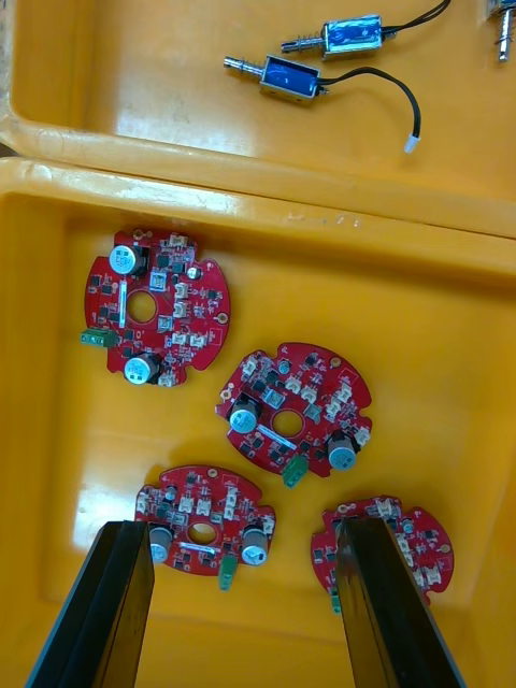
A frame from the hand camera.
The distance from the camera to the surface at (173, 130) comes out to 0.243 metres.
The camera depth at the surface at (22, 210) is 0.209 metres.
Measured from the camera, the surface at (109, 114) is 0.242 metres away.
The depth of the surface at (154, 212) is 0.190 metres.
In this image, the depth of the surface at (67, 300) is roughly 0.261 metres.
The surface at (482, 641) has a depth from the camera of 0.279 metres.
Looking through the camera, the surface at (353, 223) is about 0.187 metres away.
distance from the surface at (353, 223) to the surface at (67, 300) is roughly 0.177 metres
